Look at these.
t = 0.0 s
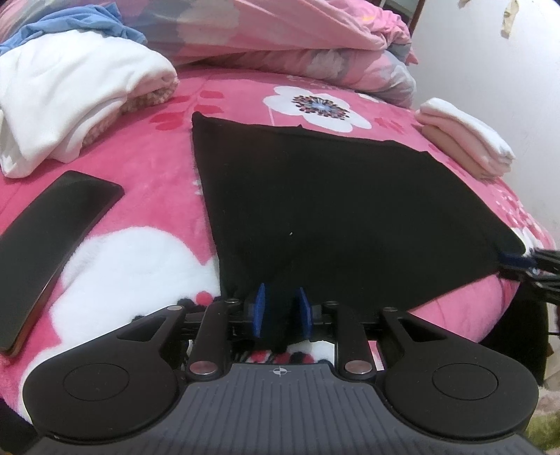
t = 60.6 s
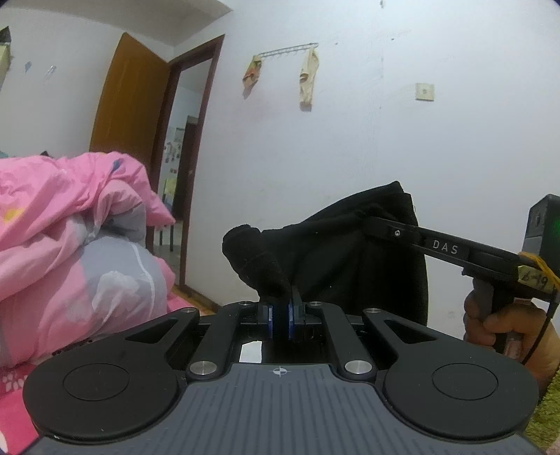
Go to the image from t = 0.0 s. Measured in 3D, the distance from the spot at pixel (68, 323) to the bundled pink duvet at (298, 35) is 21.8 in.
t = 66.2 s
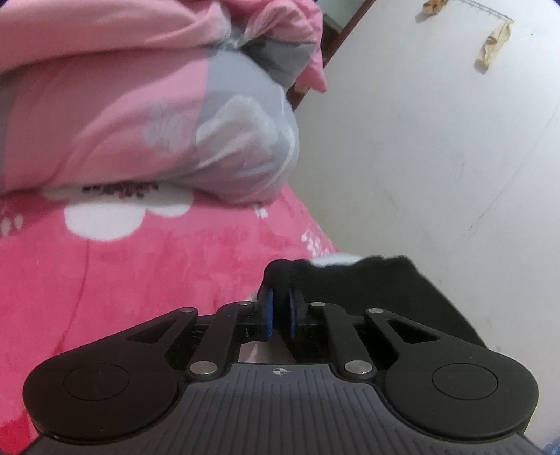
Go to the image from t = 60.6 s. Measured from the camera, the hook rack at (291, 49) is 51.2 in away.
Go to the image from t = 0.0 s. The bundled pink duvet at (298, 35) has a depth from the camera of 16.1 in.
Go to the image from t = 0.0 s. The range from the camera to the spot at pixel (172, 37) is 14.5 in.
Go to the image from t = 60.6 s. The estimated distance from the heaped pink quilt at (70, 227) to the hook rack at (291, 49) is 58.5 in.
